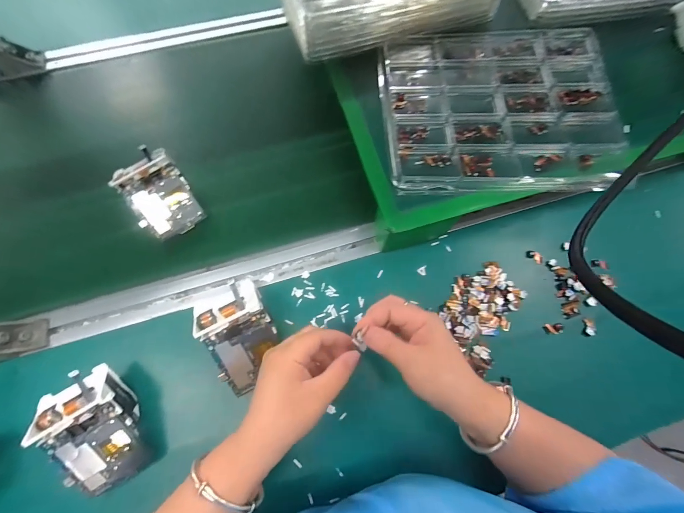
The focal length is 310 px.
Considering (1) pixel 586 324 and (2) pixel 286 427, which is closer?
(2) pixel 286 427

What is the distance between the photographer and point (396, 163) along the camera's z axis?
0.355 meters

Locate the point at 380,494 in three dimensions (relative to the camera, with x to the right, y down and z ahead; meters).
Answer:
(0.032, 0.200, 0.262)

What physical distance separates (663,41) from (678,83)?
0.067 meters

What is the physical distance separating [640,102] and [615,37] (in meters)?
0.112

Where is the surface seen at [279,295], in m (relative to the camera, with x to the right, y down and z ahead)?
(-0.079, 0.050, 0.397)

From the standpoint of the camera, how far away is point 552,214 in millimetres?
411

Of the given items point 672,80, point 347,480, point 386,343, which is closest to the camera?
point 386,343

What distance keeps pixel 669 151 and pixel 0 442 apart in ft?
3.152

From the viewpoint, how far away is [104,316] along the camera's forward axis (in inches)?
15.64

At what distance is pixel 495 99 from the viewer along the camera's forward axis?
1.251 ft

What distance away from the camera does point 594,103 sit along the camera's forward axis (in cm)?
39.2

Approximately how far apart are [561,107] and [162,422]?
60.1 centimetres

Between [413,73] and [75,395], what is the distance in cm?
53.1

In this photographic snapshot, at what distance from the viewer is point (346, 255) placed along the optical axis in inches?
16.55

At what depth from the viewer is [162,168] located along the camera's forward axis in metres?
0.399

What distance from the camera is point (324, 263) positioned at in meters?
0.410

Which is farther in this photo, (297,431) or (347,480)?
(347,480)

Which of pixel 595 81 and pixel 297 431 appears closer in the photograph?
pixel 297 431

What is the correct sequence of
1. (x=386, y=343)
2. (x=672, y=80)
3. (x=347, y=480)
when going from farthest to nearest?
1. (x=672, y=80)
2. (x=347, y=480)
3. (x=386, y=343)

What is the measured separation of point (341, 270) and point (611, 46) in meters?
0.576

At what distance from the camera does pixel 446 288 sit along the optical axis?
408mm

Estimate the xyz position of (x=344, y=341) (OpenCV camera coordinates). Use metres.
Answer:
(0.003, 0.080, 0.294)
